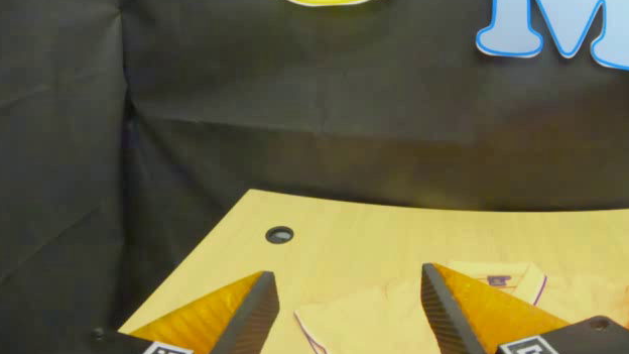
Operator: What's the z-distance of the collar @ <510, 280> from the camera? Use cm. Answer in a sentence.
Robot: The collar @ <510, 280> has a depth from the camera of 45.9 centimeters.
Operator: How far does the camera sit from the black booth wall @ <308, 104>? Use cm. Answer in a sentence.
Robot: The z-distance from the camera to the black booth wall @ <308, 104> is 66.6 centimeters.
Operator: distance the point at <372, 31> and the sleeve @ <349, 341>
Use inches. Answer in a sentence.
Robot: The real-world distance between the point at <372, 31> and the sleeve @ <349, 341> is approximately 23.8 inches.
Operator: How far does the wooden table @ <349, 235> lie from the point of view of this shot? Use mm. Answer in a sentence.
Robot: Along the camera's viewing axis, the wooden table @ <349, 235> is 652 millimeters out.
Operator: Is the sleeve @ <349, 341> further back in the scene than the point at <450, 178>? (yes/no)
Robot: no
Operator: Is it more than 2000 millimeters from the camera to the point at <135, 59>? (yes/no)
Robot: no
